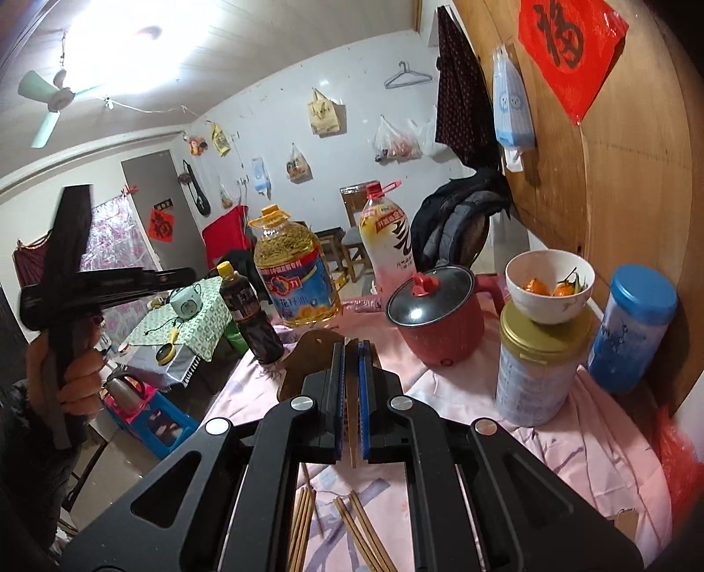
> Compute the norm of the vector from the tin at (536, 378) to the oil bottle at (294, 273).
0.512 meters.
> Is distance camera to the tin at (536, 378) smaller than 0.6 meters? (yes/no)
Yes.
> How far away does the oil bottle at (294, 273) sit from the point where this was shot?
0.600 meters.
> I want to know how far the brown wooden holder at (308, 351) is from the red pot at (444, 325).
0.212 meters.
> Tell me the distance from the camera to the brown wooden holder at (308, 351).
0.375 meters.
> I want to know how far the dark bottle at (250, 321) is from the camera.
0.592 meters.
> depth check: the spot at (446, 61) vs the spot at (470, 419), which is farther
The spot at (446, 61).
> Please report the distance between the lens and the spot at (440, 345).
0.430 meters.
